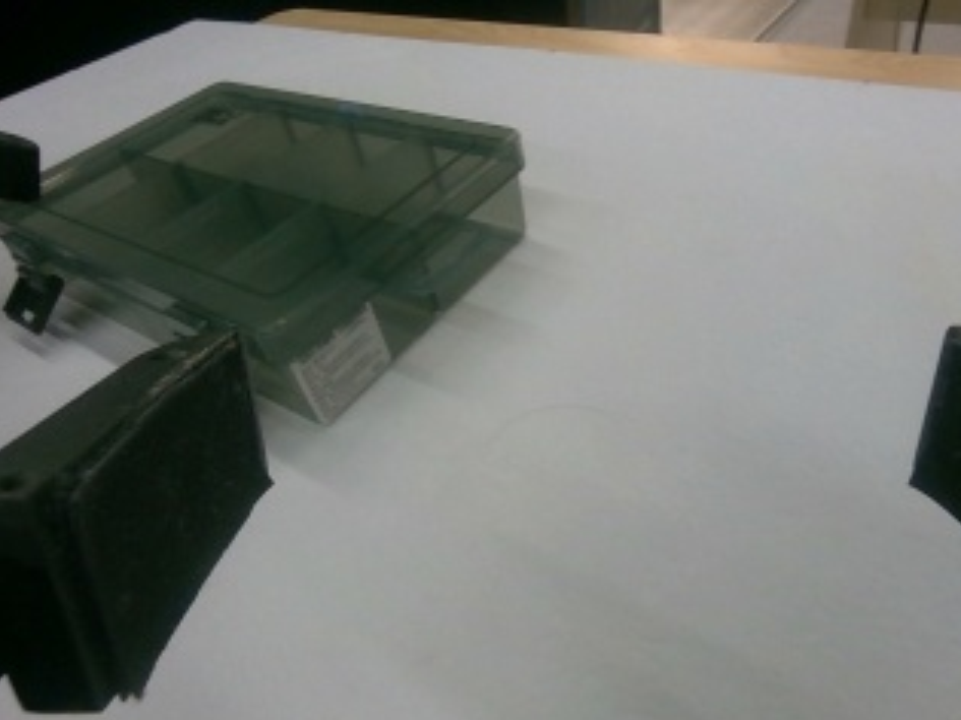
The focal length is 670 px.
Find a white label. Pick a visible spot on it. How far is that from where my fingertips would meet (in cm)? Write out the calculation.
Where the fingertips would meet: pixel (594, 404), depth ≈ 11.2 cm
White label: pixel (346, 361), depth ≈ 22.3 cm
Ahead = object depth − fingertip depth = 22.3 − 11.2 = 11.1 cm
Right of the fingertips ≈ -7.5 cm
Down from the fingertips ≈ -0.8 cm
Straight-line distance = √(ahead² + right² + down²) = √(11.1² + (-7.5)² + (-0.8)²) = 13.4 cm
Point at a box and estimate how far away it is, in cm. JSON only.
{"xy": [285, 236], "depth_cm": 24.2}
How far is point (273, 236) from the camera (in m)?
0.240
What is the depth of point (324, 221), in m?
0.248
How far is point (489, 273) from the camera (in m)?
0.282
